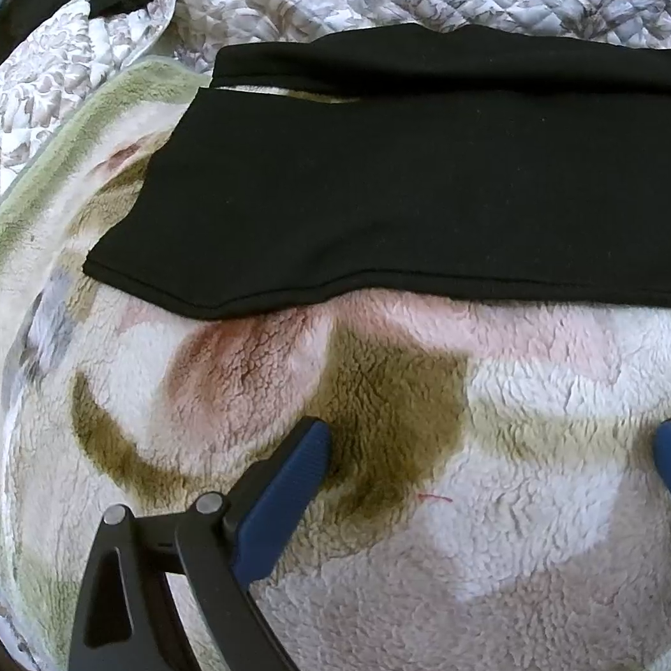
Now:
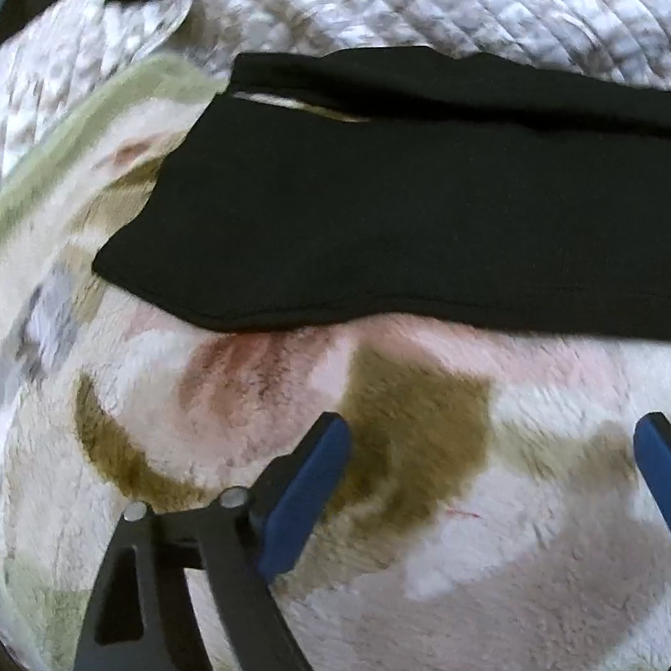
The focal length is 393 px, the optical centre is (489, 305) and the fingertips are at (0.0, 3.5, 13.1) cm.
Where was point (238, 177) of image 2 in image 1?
[223, 167]
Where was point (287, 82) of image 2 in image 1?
[271, 70]
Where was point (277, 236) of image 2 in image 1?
[260, 221]
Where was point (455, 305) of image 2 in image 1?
[437, 277]
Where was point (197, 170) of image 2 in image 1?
[183, 165]
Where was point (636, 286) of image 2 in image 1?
[630, 249]
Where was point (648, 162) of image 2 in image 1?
[646, 121]
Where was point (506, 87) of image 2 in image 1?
[497, 56]
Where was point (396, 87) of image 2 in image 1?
[383, 64]
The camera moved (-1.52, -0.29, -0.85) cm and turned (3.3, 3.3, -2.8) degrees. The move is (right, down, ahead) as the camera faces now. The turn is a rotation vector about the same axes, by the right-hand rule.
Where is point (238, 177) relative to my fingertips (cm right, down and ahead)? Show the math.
Match in image 1: (223, 167)
Lens distortion: too large to triangulate
Depth ≈ 17.1 cm
Right of the camera ≈ -13.4 cm
Down from the camera ≈ -6.9 cm
Offset = (right, down, depth) - fingertips = (-13.4, -6.9, 17.1) - (0.0, 3.5, 13.1) = (-13.4, -10.4, 4.0) cm
Would the fingertips close on that exact spot? no
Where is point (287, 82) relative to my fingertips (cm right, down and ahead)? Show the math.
Match in image 1: (271, 70)
Lens distortion: too large to triangulate
Depth ≈ 21.2 cm
Right of the camera ≈ -13.8 cm
Down from the camera ≈ -15.4 cm
Offset = (right, down, depth) - fingertips = (-13.8, -15.4, 21.2) - (0.0, 3.5, 13.1) = (-13.8, -18.9, 8.1) cm
Would the fingertips close on that exact spot? no
